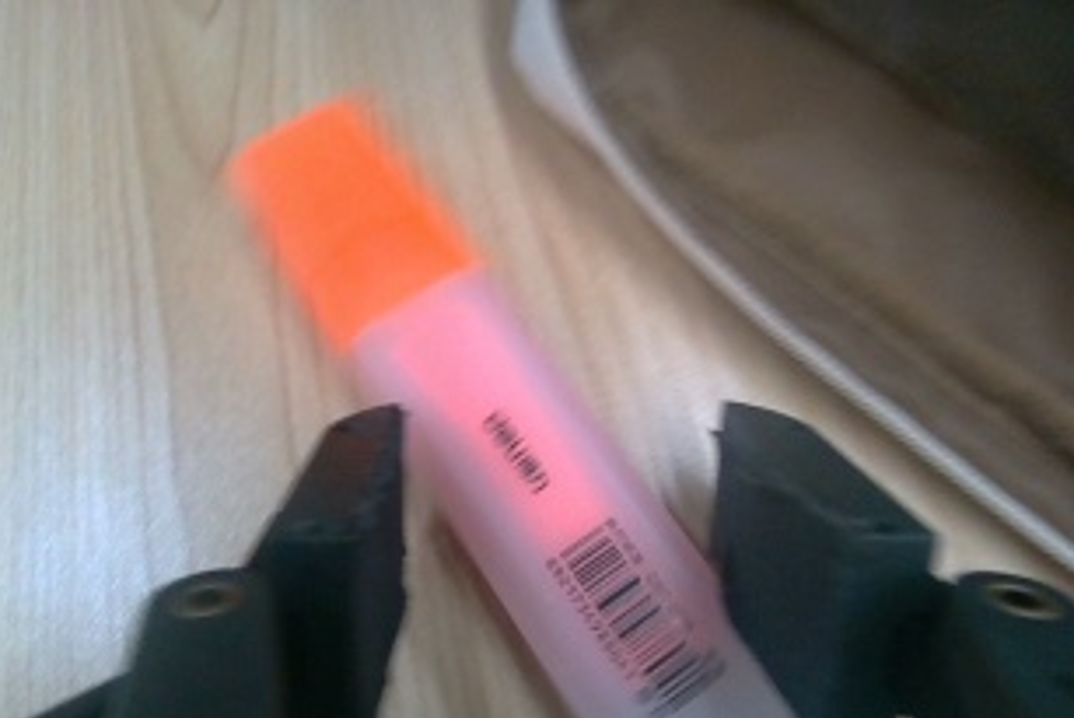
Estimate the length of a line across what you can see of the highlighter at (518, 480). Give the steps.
Physical size: about 2.4 cm
Endpoints: (453, 523), (600, 428)
Apparent size = sqrt((600 - 453)^2 + (523 - 428)^2) = 175 px
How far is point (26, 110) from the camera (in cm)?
14.5
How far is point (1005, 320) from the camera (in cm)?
11.2
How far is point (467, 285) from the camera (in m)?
0.11
